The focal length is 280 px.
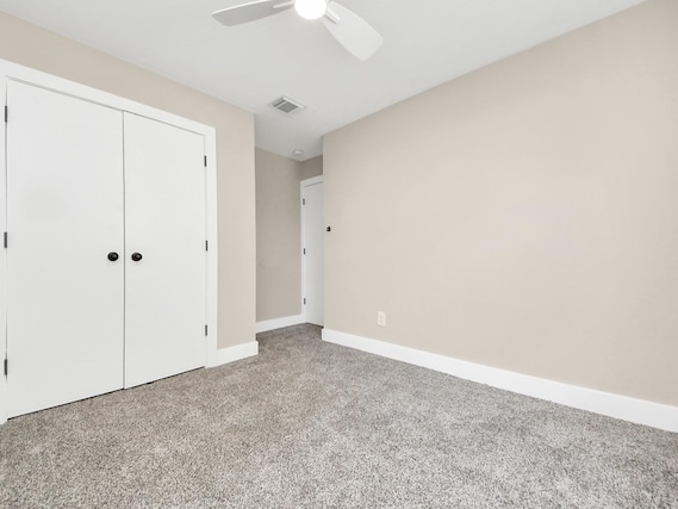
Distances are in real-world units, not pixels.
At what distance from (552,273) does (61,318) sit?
10.6 ft

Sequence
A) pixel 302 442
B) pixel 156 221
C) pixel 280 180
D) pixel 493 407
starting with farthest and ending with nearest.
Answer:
pixel 280 180, pixel 156 221, pixel 493 407, pixel 302 442

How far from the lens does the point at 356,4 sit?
1581 mm

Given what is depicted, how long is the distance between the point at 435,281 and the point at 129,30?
283 cm

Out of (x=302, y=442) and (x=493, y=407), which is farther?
(x=493, y=407)

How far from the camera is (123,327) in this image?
2.02 m

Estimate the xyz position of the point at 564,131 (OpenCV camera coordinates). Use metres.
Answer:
(1.47, -0.80, 1.85)

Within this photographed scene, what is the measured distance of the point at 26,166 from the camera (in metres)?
1.68

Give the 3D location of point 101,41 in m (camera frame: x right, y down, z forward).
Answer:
(-1.59, -1.43, 1.85)

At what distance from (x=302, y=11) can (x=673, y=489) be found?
8.58ft

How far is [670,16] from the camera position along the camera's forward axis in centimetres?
156

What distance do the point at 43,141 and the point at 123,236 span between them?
71 centimetres

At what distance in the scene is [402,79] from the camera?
2289 mm

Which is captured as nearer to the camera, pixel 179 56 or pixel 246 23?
pixel 246 23

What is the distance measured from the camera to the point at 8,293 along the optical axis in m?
1.61

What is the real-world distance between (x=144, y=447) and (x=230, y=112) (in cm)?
263

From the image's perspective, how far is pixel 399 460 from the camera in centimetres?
131

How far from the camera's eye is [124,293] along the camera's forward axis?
203cm

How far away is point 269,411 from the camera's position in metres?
1.73

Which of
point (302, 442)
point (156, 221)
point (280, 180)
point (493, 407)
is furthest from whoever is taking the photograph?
point (280, 180)

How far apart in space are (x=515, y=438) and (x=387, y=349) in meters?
1.32

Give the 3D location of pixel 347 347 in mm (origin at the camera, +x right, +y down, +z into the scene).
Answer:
(87, 1004, 3017)

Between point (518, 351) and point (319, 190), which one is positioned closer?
point (518, 351)
